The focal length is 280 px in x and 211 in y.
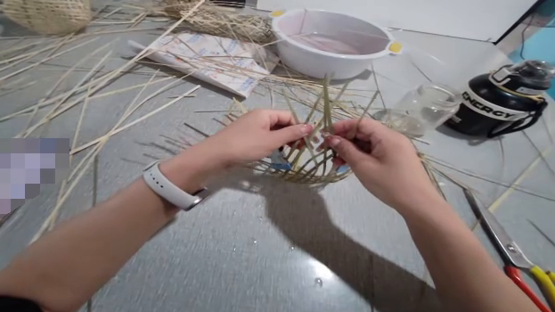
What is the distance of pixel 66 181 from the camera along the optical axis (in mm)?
383

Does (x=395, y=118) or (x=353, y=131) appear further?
(x=395, y=118)

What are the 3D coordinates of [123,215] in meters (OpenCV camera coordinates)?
(-0.128, 0.061, 0.248)

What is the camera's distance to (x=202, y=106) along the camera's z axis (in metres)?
0.492

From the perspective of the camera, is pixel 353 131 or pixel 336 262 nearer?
pixel 353 131

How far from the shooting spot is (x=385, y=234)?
41.7 cm

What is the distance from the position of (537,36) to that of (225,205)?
253.7 cm

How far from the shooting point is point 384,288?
37.8 centimetres

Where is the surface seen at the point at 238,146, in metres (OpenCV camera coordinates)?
(-0.035, -0.013, 0.257)

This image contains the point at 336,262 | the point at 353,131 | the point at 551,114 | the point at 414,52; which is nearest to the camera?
the point at 353,131

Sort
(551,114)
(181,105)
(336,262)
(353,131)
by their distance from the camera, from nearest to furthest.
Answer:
(353,131)
(336,262)
(181,105)
(551,114)

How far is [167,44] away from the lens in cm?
58.3

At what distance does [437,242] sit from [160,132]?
397 mm

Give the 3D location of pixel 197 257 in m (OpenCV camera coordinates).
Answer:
(-0.091, 0.144, 0.359)

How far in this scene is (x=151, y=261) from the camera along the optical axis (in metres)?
0.349

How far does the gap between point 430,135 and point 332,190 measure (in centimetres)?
26.4

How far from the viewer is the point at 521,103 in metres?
0.462

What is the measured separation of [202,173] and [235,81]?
1.170ft

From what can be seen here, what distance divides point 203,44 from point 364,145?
1.733 feet

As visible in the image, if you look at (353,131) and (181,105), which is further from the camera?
(181,105)

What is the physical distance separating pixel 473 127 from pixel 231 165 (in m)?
0.516

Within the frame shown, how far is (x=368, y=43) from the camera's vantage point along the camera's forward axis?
648 millimetres

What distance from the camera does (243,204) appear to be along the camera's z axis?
401 mm
